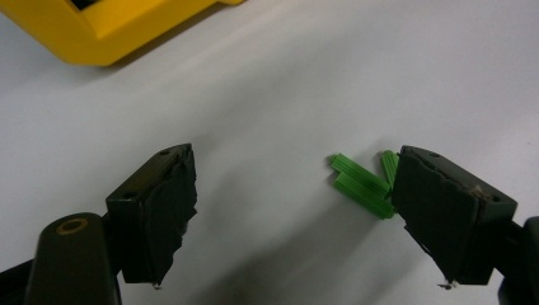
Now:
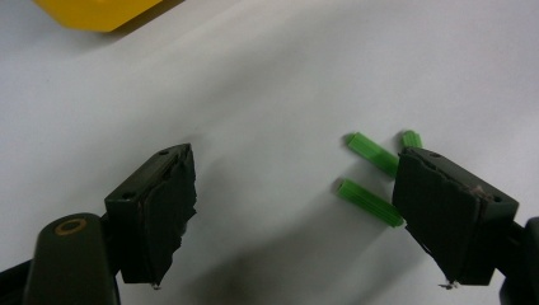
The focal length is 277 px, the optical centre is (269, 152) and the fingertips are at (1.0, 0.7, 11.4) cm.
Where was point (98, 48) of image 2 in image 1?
[97, 80]
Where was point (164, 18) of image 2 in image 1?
[162, 49]
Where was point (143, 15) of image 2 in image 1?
[140, 49]
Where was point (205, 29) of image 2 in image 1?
[201, 58]
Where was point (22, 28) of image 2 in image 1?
[25, 64]
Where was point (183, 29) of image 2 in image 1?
[180, 59]
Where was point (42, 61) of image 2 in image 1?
[43, 94]
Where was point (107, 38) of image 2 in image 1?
[106, 71]
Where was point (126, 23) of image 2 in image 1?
[124, 57]
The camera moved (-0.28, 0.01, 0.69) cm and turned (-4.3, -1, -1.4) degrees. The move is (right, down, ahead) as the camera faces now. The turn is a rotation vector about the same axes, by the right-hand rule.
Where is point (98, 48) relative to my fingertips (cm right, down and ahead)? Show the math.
In image 1: (97, 80)
Lens distortion: small
With the camera's turn undone = (97, 80) rotated by (4.3, 1, 1.4) degrees = (102, 54)
Parallax in y = 54 - 48 = 6 px, too small to triangulate
Estimated depth ≈ 11.9 cm
Right of the camera = (x - centre x) × depth / focal length = (98 - 269) × 11.9 / 277 = -7.3 cm
Down from the camera = (y - centre y) × depth / focal length = (48 - 152) × 11.9 / 277 = -4.5 cm
From the fingertips = (right, down, depth) - fingertips = (-7.3, -4.5, 11.9) - (1.0, 0.7, 11.4) = (-8.3, -5.2, 0.5) cm
Would closing now pinch that exact spot? no
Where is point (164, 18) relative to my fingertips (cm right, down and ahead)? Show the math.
In image 1: (162, 49)
Lens distortion: small
With the camera's turn undone = (162, 49) rotated by (4.3, 1, 1.4) degrees = (167, 23)
Parallax in y = 23 - 18 = 5 px, too small to triangulate
Estimated depth ≈ 12.1 cm
Right of the camera = (x - centre x) × depth / focal length = (164 - 269) × 12.1 / 277 = -4.6 cm
Down from the camera = (y - centre y) × depth / focal length = (18 - 152) × 12.1 / 277 = -5.9 cm
From the fingertips = (right, down, depth) - fingertips = (-4.6, -5.9, 12.1) - (1.0, 0.7, 11.4) = (-5.6, -6.6, 0.7) cm
Would closing now pinch that exact spot? no
